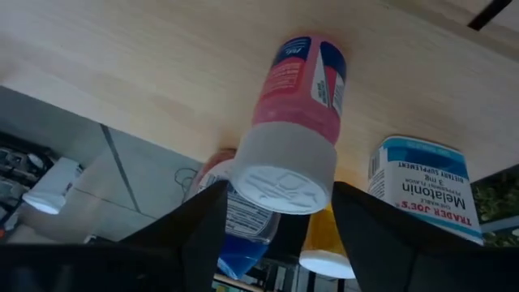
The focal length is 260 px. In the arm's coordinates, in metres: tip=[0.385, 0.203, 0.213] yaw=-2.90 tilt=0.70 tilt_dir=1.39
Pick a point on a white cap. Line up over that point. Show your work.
White cap: pixel (285, 175)
Going straight down, the gripper lands at: (285, 194)
Gap right in the picture ~ -0.001 m
Gap up in the picture ~ 0.027 m
Picture right, in the arm's axes = (cos(yaw), sin(yaw)) = (cos(-2.90), sin(-2.90)) = (-0.971, -0.239)
Picture up, in the arm's axes = (-sin(yaw), cos(yaw)) = (0.239, -0.971)
Move = gap right * picture right + gap up * picture up = -0.001 * (-0.971, -0.239) + 0.027 * (0.239, -0.971) = (0.007, -0.026) m
Goal = tip + move = (0.385, 0.203) + (0.007, -0.026) = (0.392, 0.177) m
Distance to move = sqrt(0.007**2 + (-0.026)**2) = 0.027 m
Lined up to begin with (within 0.02 m)? 0.027 >= 0.02, so no
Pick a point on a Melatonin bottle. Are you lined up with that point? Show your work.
Melatonin bottle: pixel (421, 186)
Going straight down, the gripper lands at: (285, 194)
Gap right in the picture ~ 0.064 m
Gap up in the picture ~ -0.023 m, ignoring height (the point only appears above the landing spot because of the viewpoint)
Picture right, in the arm's axes = (cos(yaw), sin(yaw)) = (cos(-2.90), sin(-2.90)) = (-0.971, -0.239)
Picture up, in the arm's axes = (-sin(yaw), cos(yaw)) = (0.239, -0.971)
Move = gap right * picture right + gap up * picture up = 0.064 * (-0.971, -0.239) + (-0.023) * (0.239, -0.971) = (-0.068, 0.007) m
Goal = tip + move = (0.385, 0.203) + (-0.068, 0.007) = (0.317, 0.210) m
Distance to move = sqrt((-0.068)**2 + 0.007**2) = 0.068 m
Lined up (within 0.02 m)? 0.068 >= 0.02, so no
